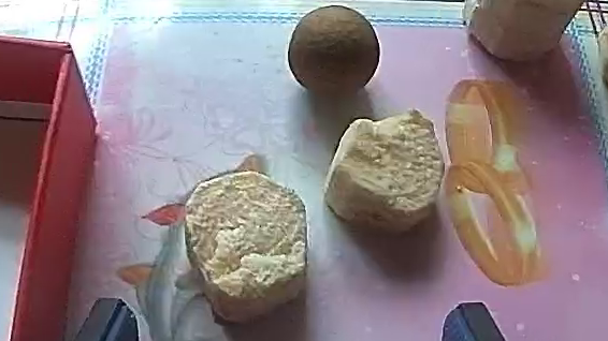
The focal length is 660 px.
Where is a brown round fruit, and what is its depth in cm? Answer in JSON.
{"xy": [334, 47], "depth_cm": 14.6}
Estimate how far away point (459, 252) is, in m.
0.14
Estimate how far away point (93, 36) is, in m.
0.17
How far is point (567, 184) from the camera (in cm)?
15.1
